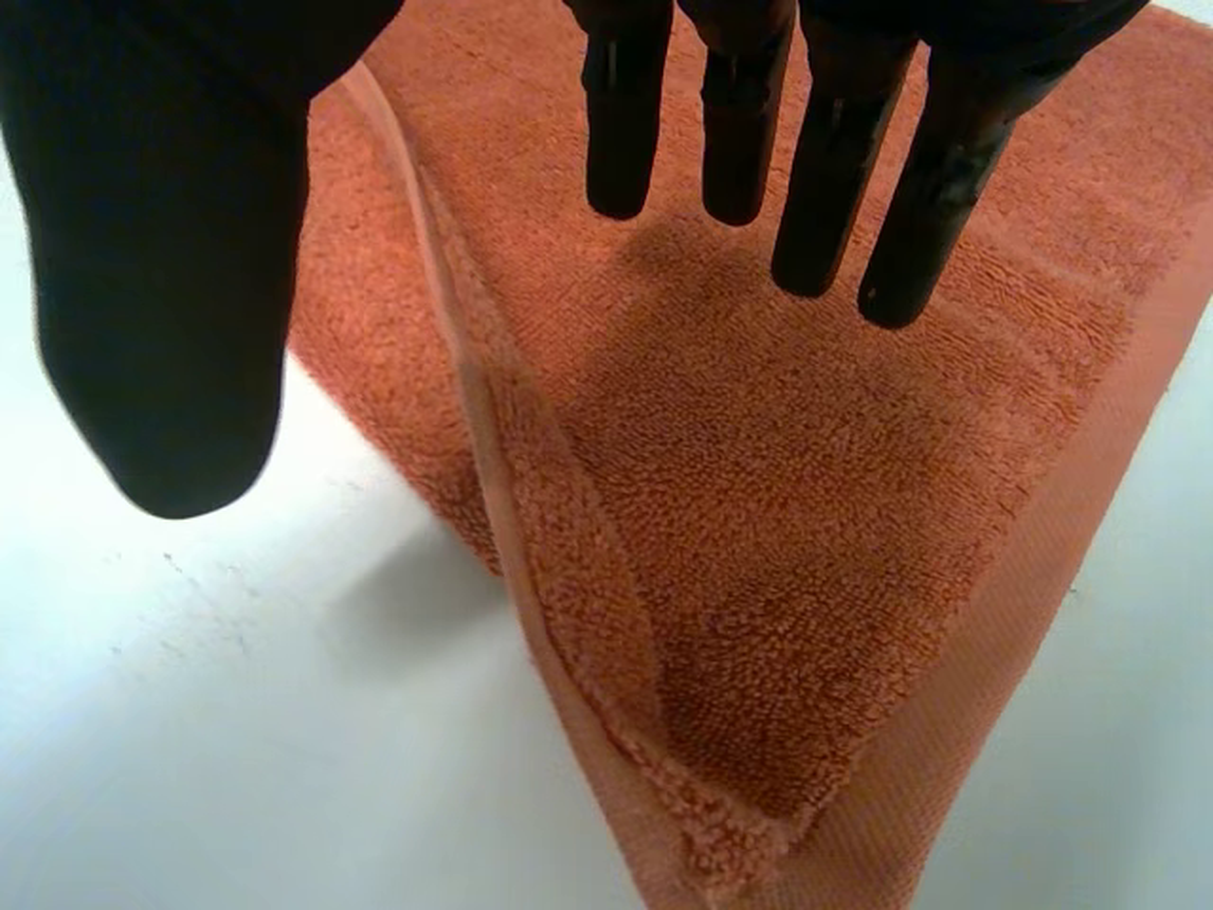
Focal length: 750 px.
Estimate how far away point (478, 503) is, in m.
0.18
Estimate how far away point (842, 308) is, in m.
0.21
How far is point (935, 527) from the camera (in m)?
0.18
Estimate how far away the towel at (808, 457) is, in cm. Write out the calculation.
Real span ≈ 18.9 cm
Edges: (386, 452), (1129, 461)
Span in the image = √((1129 - 386)² + (461 - 452)²) = 743 px
Distance = focal length · real span / span in the image = 750 · 18.9 / 743 = 19.1 cm
